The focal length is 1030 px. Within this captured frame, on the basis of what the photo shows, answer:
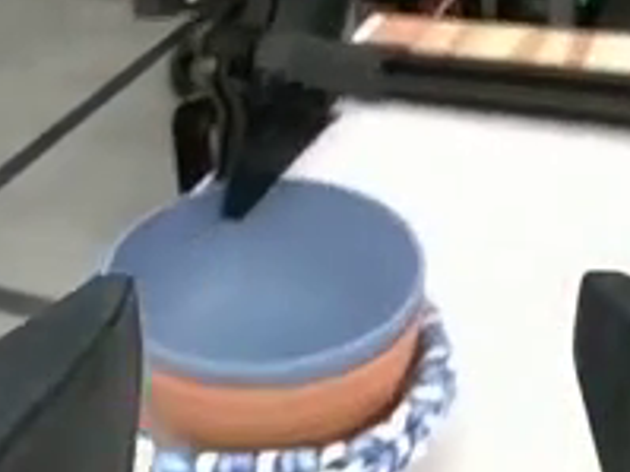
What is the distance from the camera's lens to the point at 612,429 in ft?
0.327

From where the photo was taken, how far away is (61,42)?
3.370 meters

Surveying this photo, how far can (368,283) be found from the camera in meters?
0.522

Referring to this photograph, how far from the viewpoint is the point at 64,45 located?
132.63 inches

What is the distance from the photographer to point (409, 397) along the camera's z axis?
487 millimetres

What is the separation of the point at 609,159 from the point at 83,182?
1.903 m

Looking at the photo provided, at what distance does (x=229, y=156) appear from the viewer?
53.0 cm

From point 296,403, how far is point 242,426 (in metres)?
0.026

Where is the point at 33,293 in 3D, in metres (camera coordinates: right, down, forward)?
(-0.584, 0.116, 2.108)

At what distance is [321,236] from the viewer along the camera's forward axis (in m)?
0.540

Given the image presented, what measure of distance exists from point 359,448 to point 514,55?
0.561m

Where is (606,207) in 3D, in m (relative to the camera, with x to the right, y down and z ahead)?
(0.205, -0.021, 0.736)

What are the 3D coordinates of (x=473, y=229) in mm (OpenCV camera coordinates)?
(109, -6, 725)

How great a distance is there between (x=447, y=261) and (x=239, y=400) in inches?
11.01

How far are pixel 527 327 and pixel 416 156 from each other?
0.230 m

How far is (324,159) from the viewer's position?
826mm

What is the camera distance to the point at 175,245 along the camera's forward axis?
52.9cm
